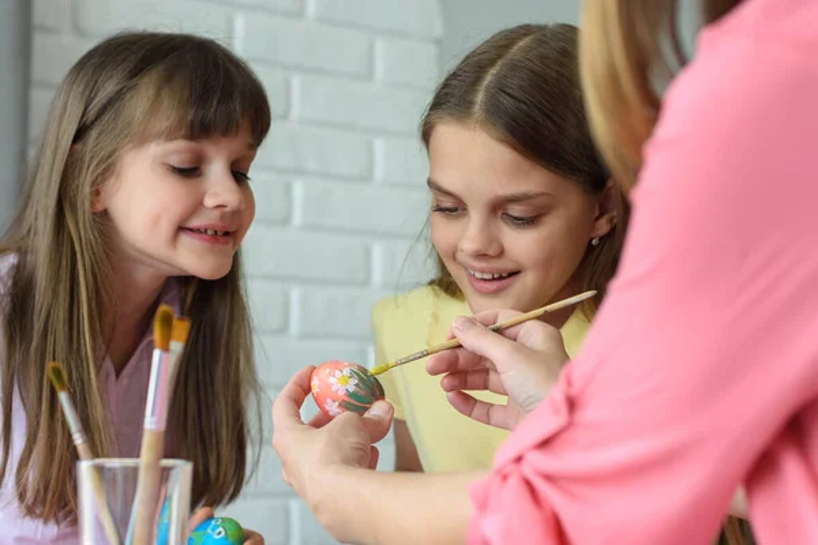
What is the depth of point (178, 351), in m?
0.746
